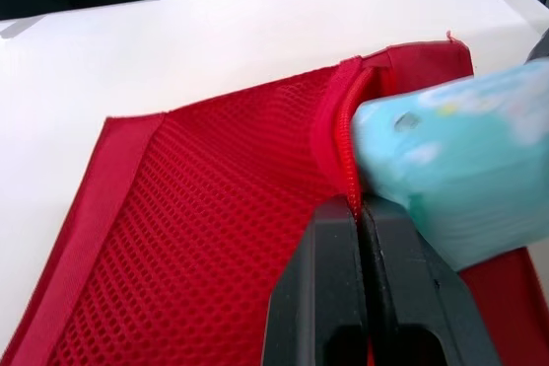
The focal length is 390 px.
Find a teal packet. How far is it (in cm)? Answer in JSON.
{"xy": [469, 153], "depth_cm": 9.1}
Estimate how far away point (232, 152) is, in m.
0.146
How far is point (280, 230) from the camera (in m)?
0.113
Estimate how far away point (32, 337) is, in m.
0.128
